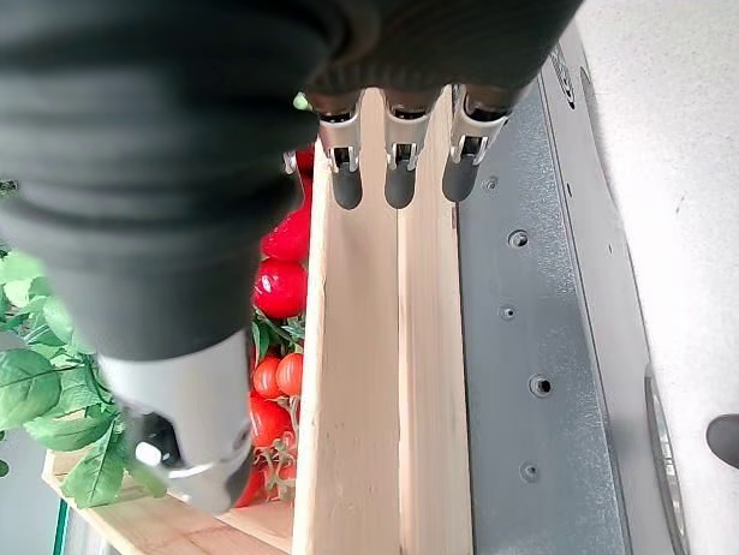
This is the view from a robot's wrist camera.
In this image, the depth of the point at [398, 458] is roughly fifteen centimetres.
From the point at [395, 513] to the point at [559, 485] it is nine centimetres.
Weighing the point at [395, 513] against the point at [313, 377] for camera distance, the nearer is the point at [313, 377].
